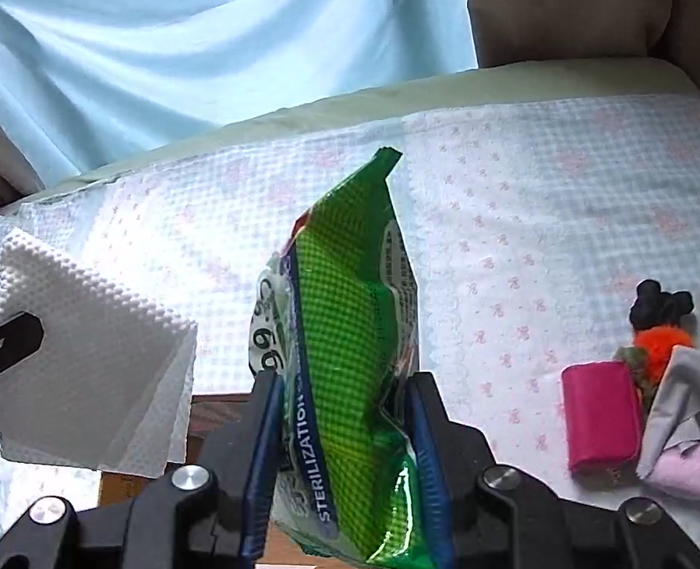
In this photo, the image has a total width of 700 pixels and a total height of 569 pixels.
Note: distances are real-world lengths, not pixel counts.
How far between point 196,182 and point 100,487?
0.536m

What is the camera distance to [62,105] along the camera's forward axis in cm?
104.1

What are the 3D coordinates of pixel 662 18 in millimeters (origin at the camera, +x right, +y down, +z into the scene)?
(548, -453, 602)

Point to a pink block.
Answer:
(600, 423)

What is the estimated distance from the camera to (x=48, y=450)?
0.598 ft

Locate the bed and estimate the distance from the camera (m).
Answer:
[575, 216], 0.537 m

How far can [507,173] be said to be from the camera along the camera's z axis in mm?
602

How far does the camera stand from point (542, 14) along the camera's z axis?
0.671 meters

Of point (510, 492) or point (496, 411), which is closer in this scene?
point (510, 492)

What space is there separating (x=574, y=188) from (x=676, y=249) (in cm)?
15.5

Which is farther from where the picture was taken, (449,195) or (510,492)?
(449,195)

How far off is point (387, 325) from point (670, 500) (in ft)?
1.360

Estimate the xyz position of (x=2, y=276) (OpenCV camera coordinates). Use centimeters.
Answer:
(-15.5, -0.2, 17.3)

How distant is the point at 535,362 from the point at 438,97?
475 millimetres

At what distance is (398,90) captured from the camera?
2.540 feet

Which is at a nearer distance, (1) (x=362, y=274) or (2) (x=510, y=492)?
(2) (x=510, y=492)

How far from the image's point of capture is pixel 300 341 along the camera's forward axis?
10.5cm

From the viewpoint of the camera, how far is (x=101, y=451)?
0.196 m

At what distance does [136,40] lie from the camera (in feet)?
2.977

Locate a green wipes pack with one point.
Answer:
(347,355)
